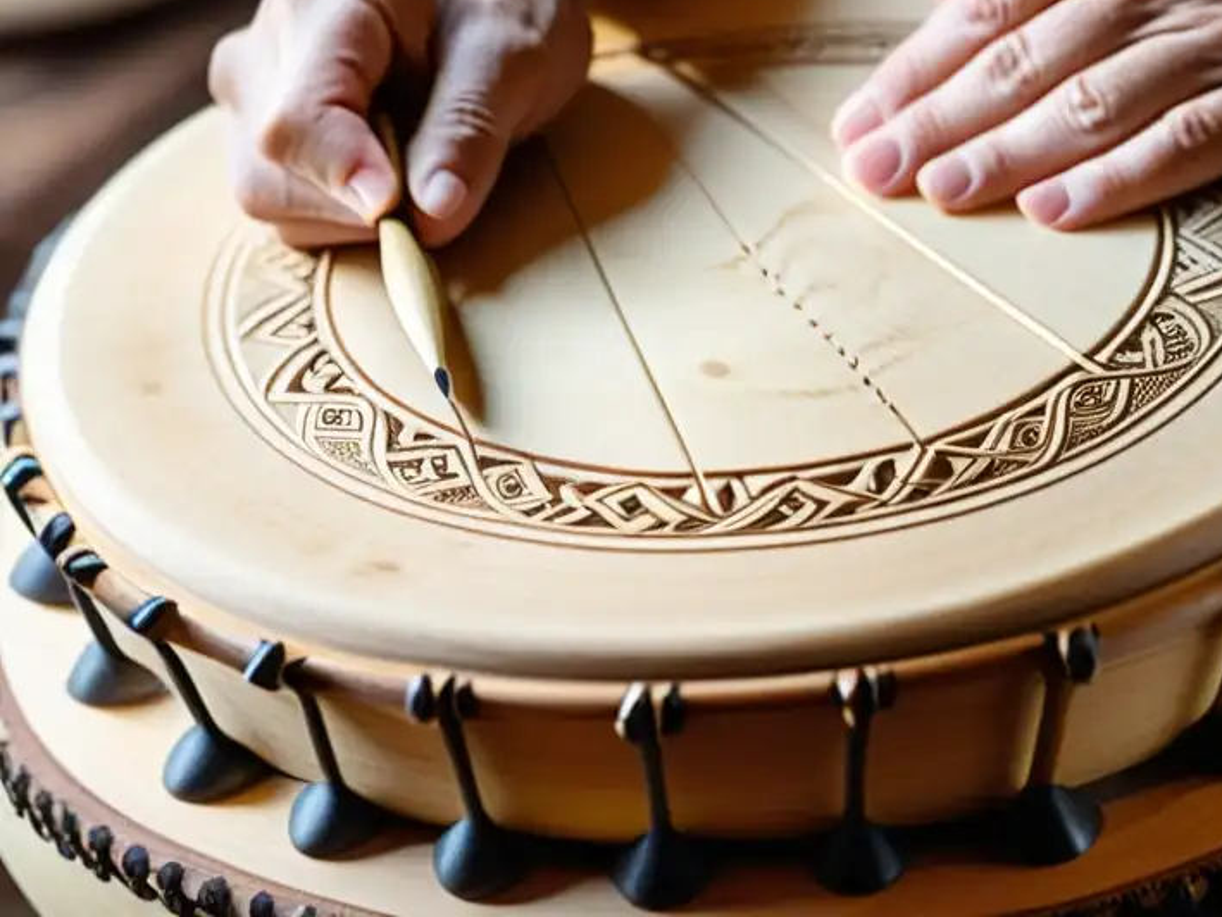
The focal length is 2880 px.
Distance of the bodhrán drum from the lens? Roughly is fine. approximately 0.71 m
Distance of the wooden drum rim @ (817,569) from the lens? Roughly is fine. approximately 0.67 m
The drum shell @ (793,719) — depth? Roughly is fine. approximately 0.66 m
What is the Euclidean distance between the wooden drum rim @ (817,569) and the drum shell @ (793,719)? Roughly is fine. approximately 0.04 m
Looking at this photo, what's the depth of point (454,230)? Roughly is fine. approximately 0.79 m
The wooden carving tool: more than 0.6 m from the lens or not? True or false? true
How far do you reckon the wooden carving tool @ (417,285) is from the bodhrán drum @ (741,431)? Roughly is fine. approximately 0.10 m
Let me check the distance from point (666,526) to point (454,230). Roughly is fine. approximately 0.14 m
